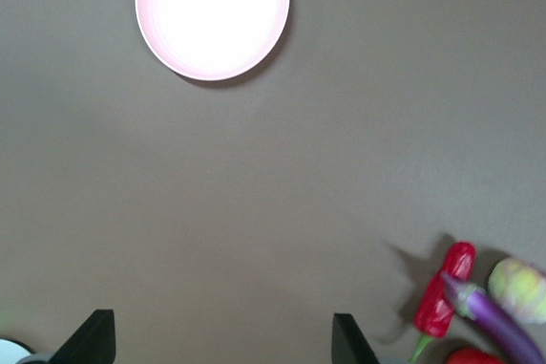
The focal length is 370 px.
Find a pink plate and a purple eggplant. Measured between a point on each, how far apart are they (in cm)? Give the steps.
Pink plate: at (211, 17), depth ≈ 48.1 cm
Purple eggplant: at (468, 297), depth ≈ 43.2 cm
Offset in the image plane ≈ 46.7 cm
Depth offset = 48.1 - 43.2 = 4.9 cm
Straight-line distance = √(offset in the image plane² + depth offset²) = √(46.7² + 4.9²) = 47.0 cm
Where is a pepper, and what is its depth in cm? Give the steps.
Location: (436, 311)
Edges: (417, 357), (464, 242)
Apparent span = √((464 - 417)² + (357 - 242)²) = 124 px
True span ≈ 17.1 cm
Distance from the camera = focal length × true span / apparent span = 370 × 17.1 / 124 = 51.0 cm
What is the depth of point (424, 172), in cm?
49.0
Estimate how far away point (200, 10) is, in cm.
48.2
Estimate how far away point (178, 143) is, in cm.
51.8
